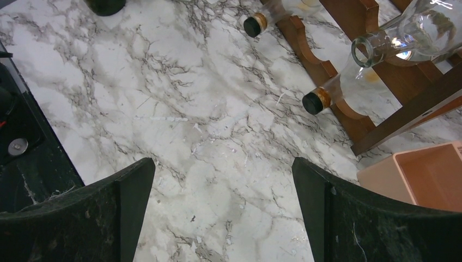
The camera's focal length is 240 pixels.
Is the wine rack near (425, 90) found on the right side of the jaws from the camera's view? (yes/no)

yes

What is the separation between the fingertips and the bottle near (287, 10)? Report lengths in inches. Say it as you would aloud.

twelve inches

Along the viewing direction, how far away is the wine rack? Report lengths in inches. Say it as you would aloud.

seven inches

